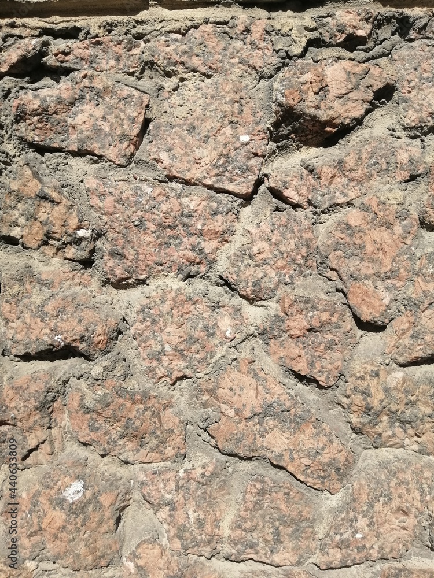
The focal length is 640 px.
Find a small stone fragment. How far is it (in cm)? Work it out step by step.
Pixel: (159, 228)
Endpoints: (103, 222), (232, 233)
Apparent size = sqrt((232 - 103)**2 + (233 - 222)**2) = 129 px
Real size ~ 21.0 cm
Depth = focal length * real size / apparent size = 640 * 21.0 / 129 = 104.2 cm
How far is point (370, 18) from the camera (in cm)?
100.7
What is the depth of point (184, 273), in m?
1.058
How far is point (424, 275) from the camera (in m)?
1.028
